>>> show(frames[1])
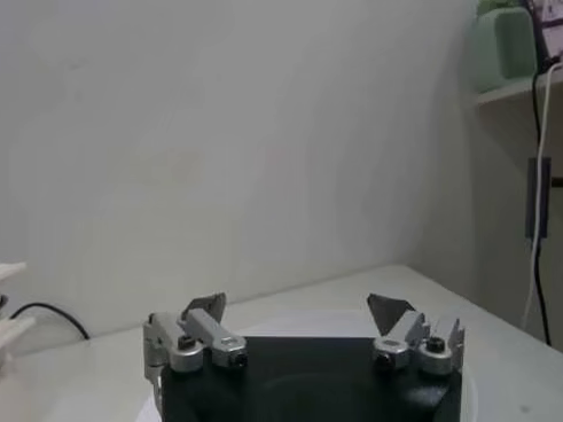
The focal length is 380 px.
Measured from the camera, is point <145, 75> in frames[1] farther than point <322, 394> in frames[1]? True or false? true
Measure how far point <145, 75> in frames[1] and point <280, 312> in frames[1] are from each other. 43.9 cm
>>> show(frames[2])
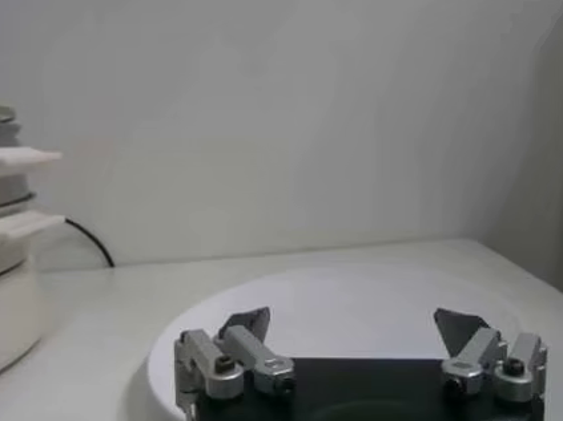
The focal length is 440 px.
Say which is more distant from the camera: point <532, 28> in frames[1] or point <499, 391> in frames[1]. point <532, 28> in frames[1]
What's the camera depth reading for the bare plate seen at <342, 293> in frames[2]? 50.0 cm
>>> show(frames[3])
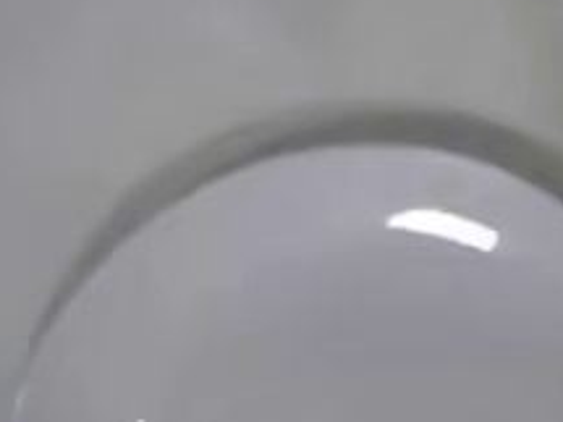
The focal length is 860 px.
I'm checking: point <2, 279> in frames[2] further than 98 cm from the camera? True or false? false
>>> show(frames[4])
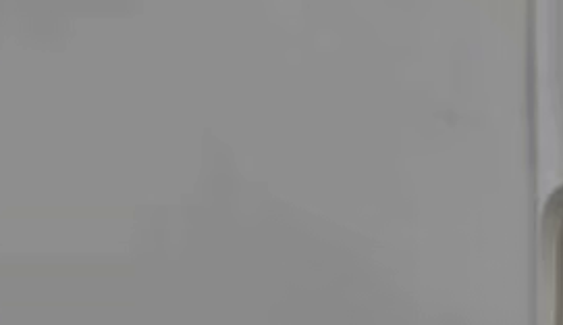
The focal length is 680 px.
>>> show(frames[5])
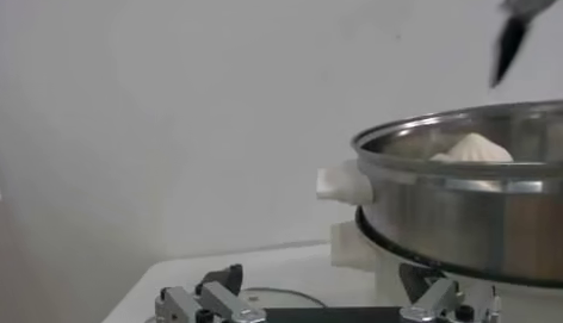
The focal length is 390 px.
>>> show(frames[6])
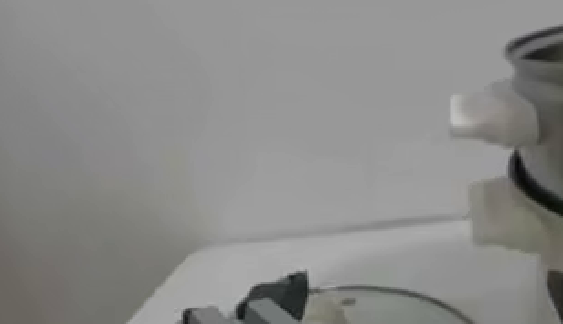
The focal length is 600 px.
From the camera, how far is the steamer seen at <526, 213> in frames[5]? 20.6 cm
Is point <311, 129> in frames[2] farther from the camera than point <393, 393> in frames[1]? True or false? true
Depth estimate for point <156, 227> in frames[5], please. 71.7 cm
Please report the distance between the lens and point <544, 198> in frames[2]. 69.4 cm
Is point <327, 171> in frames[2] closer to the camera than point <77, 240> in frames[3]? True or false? false
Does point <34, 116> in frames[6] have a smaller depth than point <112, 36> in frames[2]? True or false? false
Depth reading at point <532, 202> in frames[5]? 20.3 cm
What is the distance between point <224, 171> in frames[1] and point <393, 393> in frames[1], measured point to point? 54.7 cm
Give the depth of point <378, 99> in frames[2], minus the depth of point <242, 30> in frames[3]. 25.4 cm
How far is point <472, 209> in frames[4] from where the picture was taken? 57.8 cm
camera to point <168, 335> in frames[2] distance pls 39.3 cm
